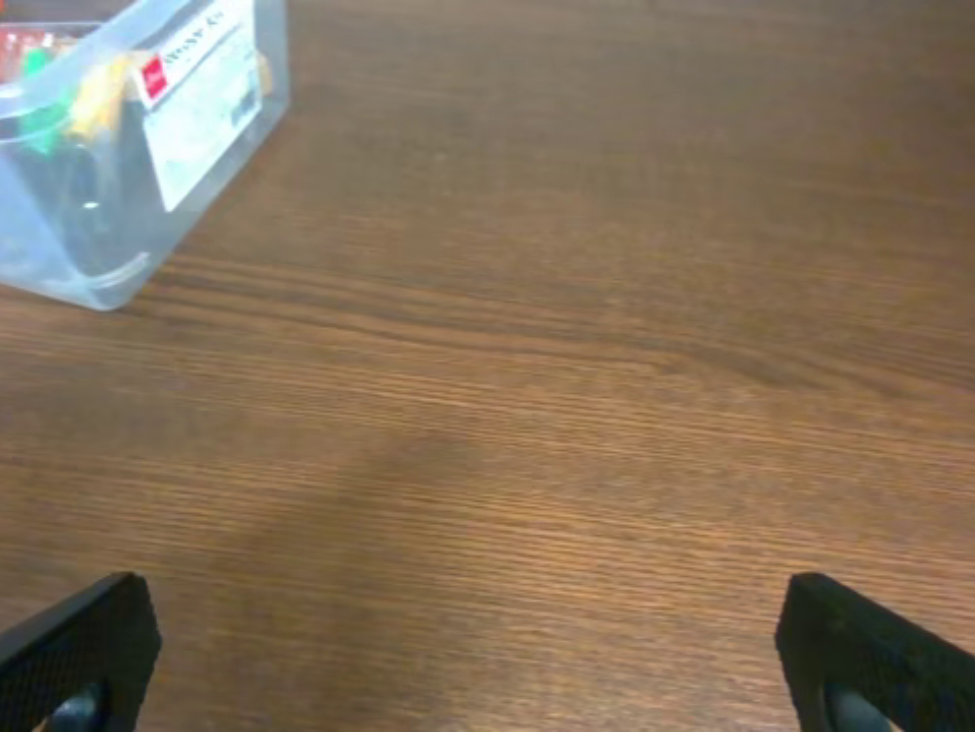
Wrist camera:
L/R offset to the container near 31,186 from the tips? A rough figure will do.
Probably 13 centimetres to the left.
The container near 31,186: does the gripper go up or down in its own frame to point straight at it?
Move up.
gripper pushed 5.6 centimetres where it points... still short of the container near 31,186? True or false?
True
